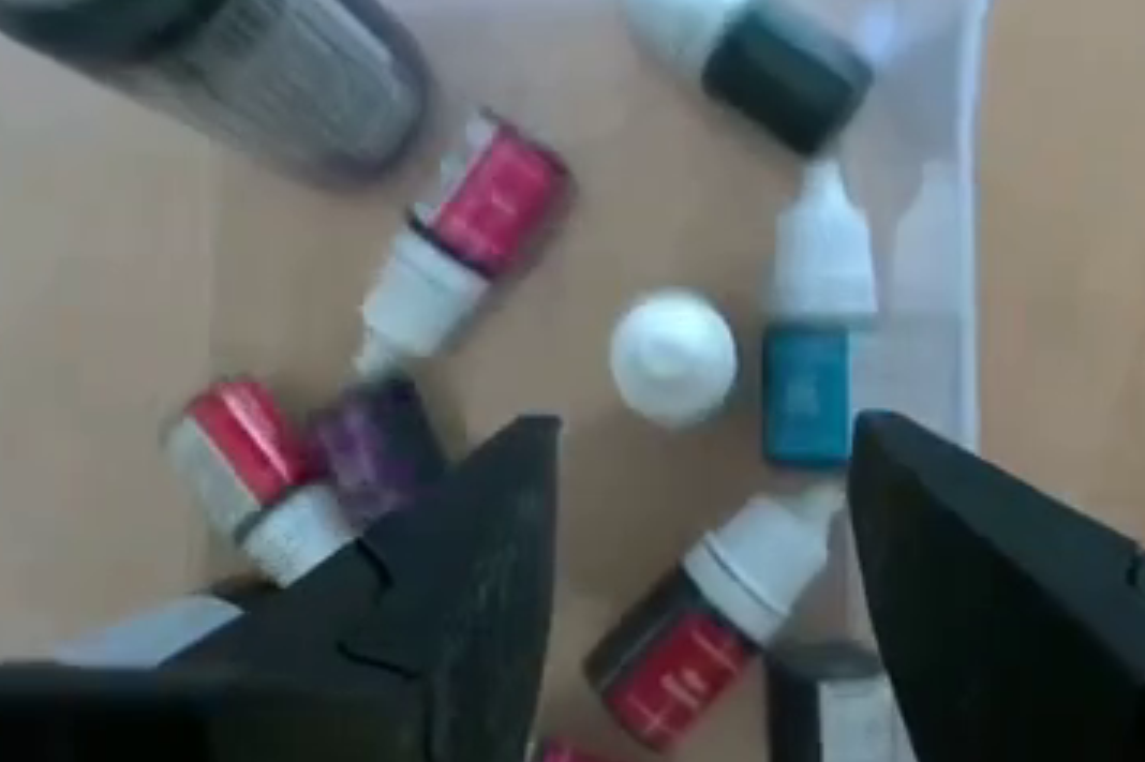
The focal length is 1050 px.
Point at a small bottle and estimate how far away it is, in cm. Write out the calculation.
Position in the image: (686, 638)
Endpoints: (684, 560), (766, 642)
Size in the image = √((766 - 684)² + (642 - 560)²) = 116 px
True size ≈ 1.7 cm
Distance from the camera = focal length · true size / size in the image = 1050 · 1.7 / 116 = 15.4 cm
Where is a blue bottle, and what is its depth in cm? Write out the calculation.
Position in the image: (821, 284)
Endpoints: (802, 467), (839, 173)
Size in the image = √((839 - 802)² + (467 - 173)²) = 296 px
True size ≈ 4.8 cm
Distance from the camera = focal length · true size / size in the image = 1050 · 4.8 / 296 = 17.0 cm
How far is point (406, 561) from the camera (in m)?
0.072
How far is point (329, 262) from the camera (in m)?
0.194
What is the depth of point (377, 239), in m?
0.194
